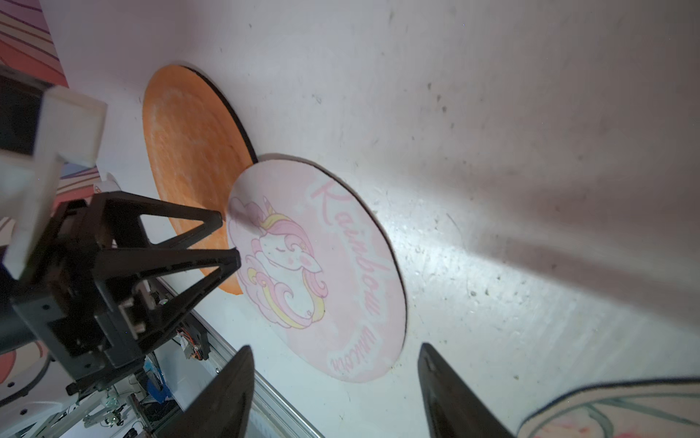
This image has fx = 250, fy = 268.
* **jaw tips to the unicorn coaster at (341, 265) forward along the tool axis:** 83 millimetres.
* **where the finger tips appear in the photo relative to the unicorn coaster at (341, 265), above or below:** Below.
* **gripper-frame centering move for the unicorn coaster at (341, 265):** Left 1 millimetre, down 20 millimetres.
